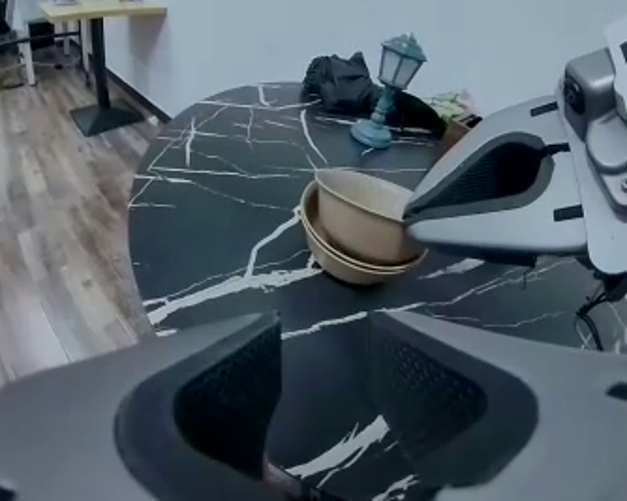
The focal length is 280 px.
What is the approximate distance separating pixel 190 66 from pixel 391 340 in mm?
1509

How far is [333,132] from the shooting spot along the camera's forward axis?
0.44 m

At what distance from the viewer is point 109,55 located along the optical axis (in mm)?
1535

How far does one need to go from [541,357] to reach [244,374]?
3.56 inches

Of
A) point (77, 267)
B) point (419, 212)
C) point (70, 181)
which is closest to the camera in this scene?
point (419, 212)

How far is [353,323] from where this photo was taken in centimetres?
23.0

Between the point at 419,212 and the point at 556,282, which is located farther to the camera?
the point at 556,282

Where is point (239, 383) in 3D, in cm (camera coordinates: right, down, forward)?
(-2.5, 4.6, 9.5)

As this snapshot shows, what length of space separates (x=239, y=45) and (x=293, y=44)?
0.29 m

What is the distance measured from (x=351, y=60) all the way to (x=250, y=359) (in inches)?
24.31

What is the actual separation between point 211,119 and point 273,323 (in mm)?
375

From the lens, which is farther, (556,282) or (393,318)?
(556,282)

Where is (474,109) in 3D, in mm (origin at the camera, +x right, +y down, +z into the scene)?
(360, -296, 517)

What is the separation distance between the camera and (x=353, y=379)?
0.20 metres

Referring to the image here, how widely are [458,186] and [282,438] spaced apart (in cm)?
18.5

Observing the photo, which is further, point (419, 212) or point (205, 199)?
point (205, 199)

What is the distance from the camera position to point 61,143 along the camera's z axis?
1176 millimetres

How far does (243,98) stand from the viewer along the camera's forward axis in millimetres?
450

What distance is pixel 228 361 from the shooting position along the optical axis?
0.09 metres

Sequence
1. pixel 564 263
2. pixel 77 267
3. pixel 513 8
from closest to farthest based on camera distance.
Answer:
pixel 564 263 < pixel 513 8 < pixel 77 267

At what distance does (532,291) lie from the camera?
29.8cm

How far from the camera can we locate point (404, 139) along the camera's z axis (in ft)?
1.63

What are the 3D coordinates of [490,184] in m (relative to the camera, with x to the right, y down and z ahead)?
(0.107, -0.035, 0.150)
